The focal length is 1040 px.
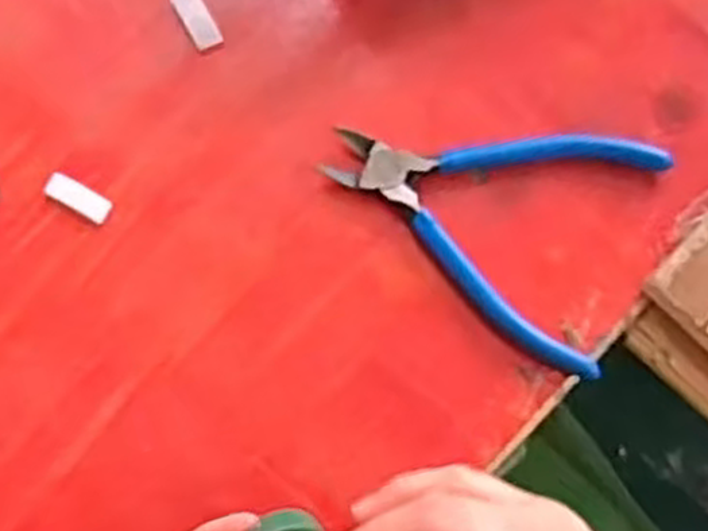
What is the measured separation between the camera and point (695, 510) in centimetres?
57.7

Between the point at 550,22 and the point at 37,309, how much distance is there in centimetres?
26.8

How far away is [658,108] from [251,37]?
191 mm

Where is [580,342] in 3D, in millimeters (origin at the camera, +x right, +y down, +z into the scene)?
(101, 35, 463)

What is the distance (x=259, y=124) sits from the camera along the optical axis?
19.10 inches

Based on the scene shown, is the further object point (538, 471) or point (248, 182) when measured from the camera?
point (538, 471)

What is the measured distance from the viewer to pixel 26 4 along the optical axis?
501 mm

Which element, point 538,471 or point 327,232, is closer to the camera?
point 327,232

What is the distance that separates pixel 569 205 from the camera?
47.7 centimetres

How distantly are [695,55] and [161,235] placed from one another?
261mm

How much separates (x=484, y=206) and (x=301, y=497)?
15.4 cm

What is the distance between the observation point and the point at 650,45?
49.9cm

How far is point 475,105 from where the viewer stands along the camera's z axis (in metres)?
0.487

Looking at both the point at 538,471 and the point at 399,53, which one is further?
the point at 538,471

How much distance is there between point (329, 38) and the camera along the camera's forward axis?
1.639 ft

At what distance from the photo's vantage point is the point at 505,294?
0.463 m

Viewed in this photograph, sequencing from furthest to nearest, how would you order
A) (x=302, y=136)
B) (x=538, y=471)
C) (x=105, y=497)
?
(x=538, y=471) → (x=302, y=136) → (x=105, y=497)

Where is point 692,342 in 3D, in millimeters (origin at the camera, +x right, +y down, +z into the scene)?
(151, 35, 462)

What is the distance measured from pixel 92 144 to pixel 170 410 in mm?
127

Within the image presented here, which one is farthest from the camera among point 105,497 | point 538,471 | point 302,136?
point 538,471

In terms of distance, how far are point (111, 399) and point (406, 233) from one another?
0.487 feet

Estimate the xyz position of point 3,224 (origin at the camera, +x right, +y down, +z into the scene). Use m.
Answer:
(-0.156, -0.017, 0.473)

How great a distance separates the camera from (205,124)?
1.591 feet
